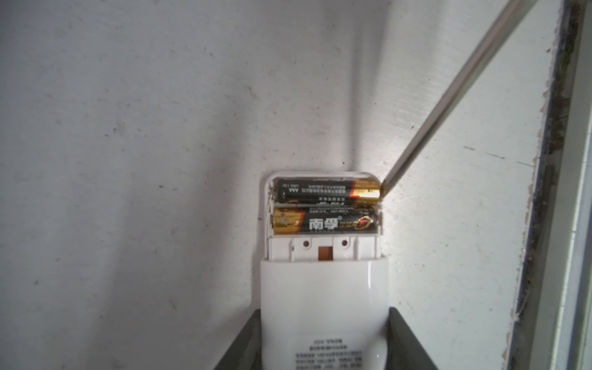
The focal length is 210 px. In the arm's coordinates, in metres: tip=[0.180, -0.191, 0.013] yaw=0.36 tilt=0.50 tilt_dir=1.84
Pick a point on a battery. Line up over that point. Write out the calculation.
Battery: at (294, 220)
Where the gripper would land: (318, 322)
Error right in the image ≈ -0.010 m
Error up in the image ≈ 0.044 m
Image right, in the arm's axes = (cos(yaw), sin(yaw)) = (cos(0.36), sin(0.36)) = (0.936, 0.352)
Image up, in the arm's axes = (-sin(yaw), cos(yaw)) = (-0.352, 0.936)
Move = error right · image right + error up · image up = -0.010 · (0.936, 0.352) + 0.044 · (-0.352, 0.936) = (-0.025, 0.038) m
Goal = tip + move = (0.180, -0.191) + (-0.025, 0.038) = (0.155, -0.153) m
Distance to move = √((-0.025)² + 0.038²) = 0.045 m
Lined up already (within 0.02 m)? 0.045 ≥ 0.02, so no
